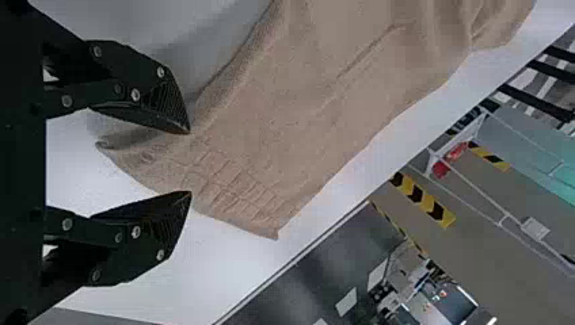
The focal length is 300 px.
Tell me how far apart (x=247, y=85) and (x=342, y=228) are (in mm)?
3211

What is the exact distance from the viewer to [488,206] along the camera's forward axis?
2065 millimetres

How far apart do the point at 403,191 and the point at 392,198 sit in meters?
0.31

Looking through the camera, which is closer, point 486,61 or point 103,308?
point 103,308

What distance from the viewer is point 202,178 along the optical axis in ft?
1.01

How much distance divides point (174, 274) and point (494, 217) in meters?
2.26

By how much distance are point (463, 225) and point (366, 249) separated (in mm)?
2776

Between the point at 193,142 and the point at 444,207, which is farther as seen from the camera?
the point at 444,207

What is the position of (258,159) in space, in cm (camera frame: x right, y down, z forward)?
(-3.9, -0.3, 34.4)

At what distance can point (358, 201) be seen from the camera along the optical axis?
628 mm

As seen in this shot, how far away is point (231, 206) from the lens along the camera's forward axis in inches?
14.43

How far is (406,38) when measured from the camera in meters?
0.37

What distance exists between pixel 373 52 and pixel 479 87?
0.45 meters

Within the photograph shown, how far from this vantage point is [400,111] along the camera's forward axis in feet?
1.53

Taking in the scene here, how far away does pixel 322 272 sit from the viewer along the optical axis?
3937 millimetres

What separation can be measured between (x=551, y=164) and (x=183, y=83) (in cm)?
262.1

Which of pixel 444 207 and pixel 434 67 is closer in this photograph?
pixel 434 67

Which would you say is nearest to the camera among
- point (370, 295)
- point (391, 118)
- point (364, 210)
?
point (391, 118)

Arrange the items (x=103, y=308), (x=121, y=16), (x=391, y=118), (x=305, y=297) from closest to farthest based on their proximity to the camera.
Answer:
(x=121, y=16) → (x=103, y=308) → (x=391, y=118) → (x=305, y=297)

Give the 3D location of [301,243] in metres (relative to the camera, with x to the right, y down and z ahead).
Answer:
(0.019, 0.161, 0.580)

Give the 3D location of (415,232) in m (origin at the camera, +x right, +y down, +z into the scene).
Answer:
(1.097, 0.631, 2.601)

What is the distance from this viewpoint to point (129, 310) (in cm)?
38.1

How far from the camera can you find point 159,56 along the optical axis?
21.3cm
